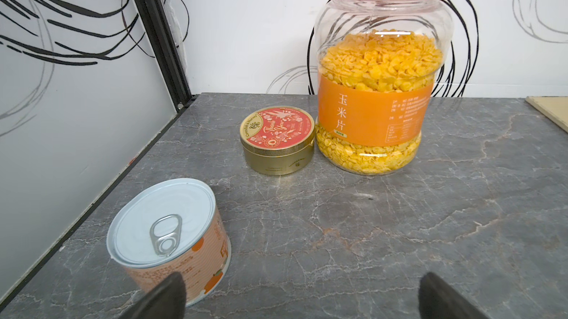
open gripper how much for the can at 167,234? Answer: Around 9.5 centimeters across.
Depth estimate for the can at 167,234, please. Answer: It's 17.4 centimeters away.
